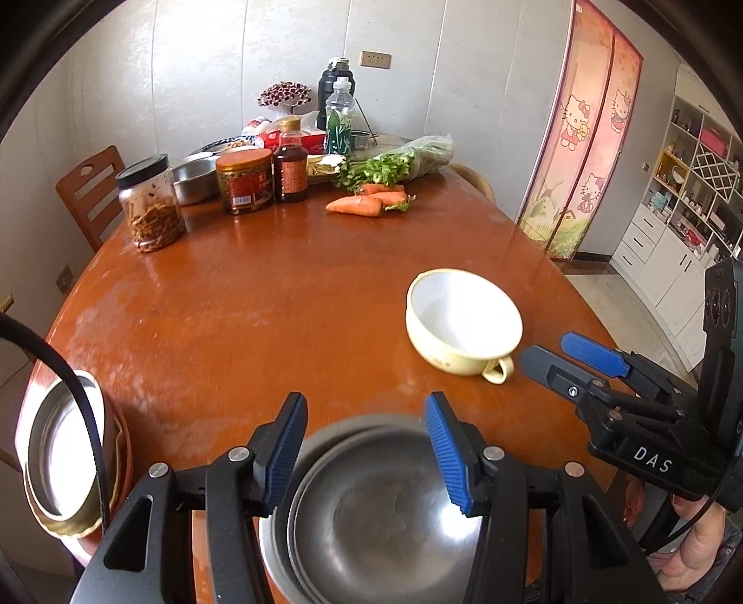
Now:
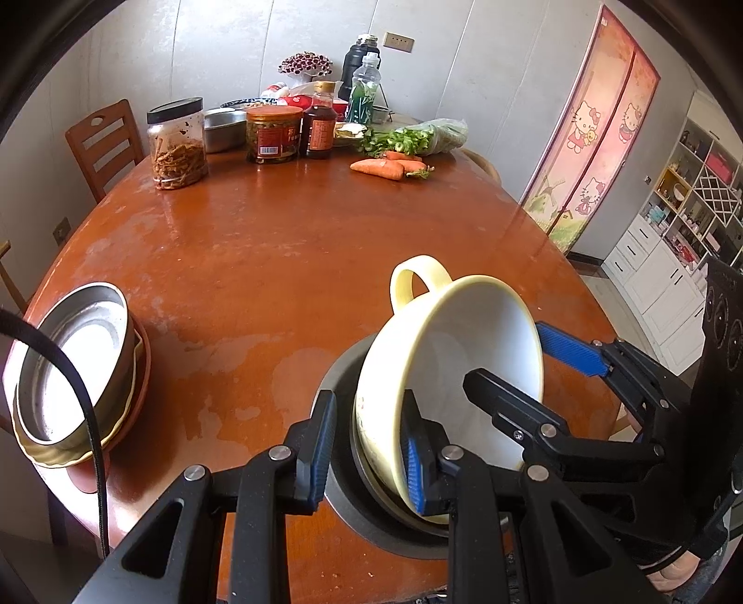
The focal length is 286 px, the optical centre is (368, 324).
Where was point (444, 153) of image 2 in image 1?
[431, 174]
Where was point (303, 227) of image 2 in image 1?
[273, 288]
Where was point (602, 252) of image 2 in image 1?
[609, 247]
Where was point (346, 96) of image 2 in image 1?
[323, 126]
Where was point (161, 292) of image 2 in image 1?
[141, 370]
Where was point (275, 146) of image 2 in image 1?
[247, 195]
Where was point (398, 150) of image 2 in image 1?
[377, 181]
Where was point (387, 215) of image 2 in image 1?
[363, 262]
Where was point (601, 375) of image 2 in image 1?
moved
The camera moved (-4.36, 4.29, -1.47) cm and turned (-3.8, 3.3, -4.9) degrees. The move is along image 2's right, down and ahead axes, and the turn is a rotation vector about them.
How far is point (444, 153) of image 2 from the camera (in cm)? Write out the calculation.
In image 1: (431, 174)
Lens distortion: too large to triangulate
Estimated depth ≈ 64.9 cm
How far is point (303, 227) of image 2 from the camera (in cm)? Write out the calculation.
In image 1: (273, 288)
Lens distortion: small
Without the rotation = (273, 288) rotated by (3.8, -3.3, 4.9) degrees = (257, 259)
Disparity in x = 257 - 303 = -46 px
Pixels from centre = 257 - 368 = -111 px
Depth = (focal length · move right - pixels from centre · move ahead) / disparity = (286 · (-4.36) - (-111) · (-1.47)) / (-46) = (-1246.96 - 163.17) / (-46) = -1410.13 / (-46) = 30.7 cm
